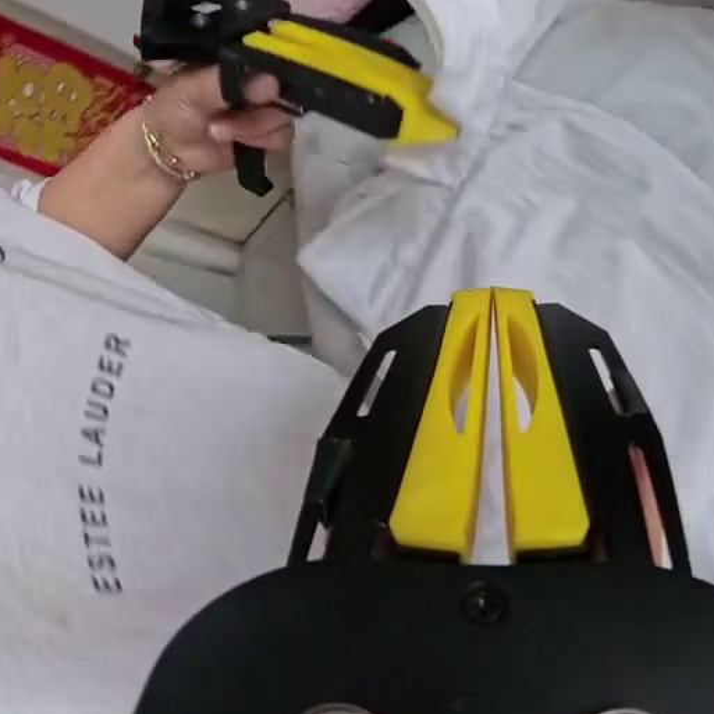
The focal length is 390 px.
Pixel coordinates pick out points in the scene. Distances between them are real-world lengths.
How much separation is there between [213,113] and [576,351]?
0.21 metres

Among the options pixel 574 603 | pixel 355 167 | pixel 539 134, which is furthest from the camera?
pixel 355 167

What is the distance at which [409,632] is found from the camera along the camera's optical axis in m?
0.05

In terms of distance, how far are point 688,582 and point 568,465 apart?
0.03 m

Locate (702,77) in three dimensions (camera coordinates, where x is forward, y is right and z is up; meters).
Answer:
(0.124, 0.189, 0.161)

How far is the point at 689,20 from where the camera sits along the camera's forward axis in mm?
123

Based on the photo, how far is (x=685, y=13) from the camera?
12.5 centimetres

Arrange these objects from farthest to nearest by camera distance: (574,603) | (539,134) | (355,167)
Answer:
(355,167)
(539,134)
(574,603)

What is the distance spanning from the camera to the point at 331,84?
13.8 cm

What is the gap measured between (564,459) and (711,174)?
0.620ft

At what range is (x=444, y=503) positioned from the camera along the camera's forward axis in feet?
0.22

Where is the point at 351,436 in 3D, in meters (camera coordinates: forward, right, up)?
(0.081, -0.002, -0.016)

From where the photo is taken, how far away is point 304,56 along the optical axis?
13.9 centimetres

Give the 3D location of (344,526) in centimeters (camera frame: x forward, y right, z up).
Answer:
(6.7, -0.3, -3.0)

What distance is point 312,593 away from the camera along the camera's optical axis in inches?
2.13

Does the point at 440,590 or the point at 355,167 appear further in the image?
the point at 355,167

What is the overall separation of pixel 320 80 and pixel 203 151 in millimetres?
114

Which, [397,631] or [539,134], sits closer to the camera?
[397,631]

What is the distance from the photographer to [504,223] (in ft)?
0.68

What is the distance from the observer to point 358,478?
0.242 feet

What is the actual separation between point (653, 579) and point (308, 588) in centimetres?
5.0
